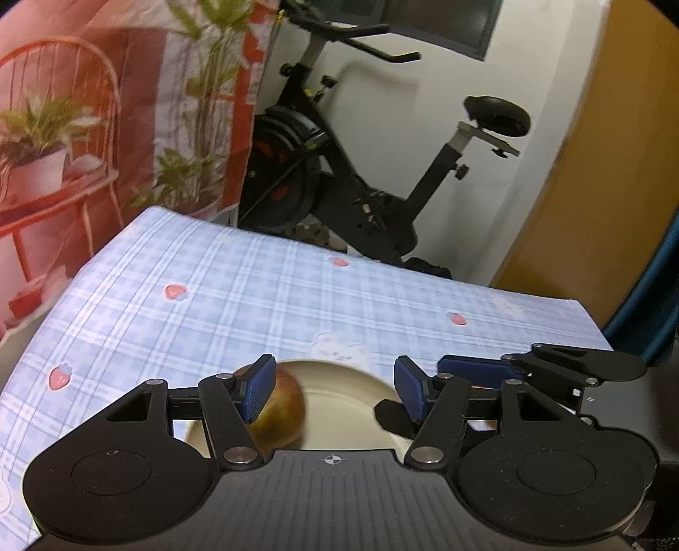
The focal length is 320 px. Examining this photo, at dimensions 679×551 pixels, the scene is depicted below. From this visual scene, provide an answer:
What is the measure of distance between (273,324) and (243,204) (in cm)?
97.0

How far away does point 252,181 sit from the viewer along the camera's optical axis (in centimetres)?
112.1

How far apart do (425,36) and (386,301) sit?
3.892 ft

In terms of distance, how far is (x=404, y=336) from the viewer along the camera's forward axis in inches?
13.36

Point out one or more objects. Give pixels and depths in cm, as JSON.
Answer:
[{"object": "cream plate", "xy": [348, 424], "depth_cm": 22.8}, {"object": "rounded apple", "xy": [282, 418], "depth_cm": 16.9}]

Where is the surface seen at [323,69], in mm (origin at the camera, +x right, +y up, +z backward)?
(-65, 880, -1085)

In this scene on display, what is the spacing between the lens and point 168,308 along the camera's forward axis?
0.282m

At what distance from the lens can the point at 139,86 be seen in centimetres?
50.7

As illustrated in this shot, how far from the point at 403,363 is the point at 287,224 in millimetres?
1153

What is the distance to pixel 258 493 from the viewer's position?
0.046m

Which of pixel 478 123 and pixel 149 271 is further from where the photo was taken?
pixel 478 123

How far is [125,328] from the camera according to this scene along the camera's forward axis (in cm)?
24.5

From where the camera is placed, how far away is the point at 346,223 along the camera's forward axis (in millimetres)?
1156

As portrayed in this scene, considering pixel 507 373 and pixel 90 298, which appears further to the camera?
pixel 90 298

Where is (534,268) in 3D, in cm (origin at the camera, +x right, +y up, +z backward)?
(42.0, 3.4, -58.9)

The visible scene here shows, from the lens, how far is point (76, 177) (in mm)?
487

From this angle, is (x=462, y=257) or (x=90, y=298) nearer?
(x=90, y=298)

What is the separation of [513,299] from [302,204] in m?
0.871
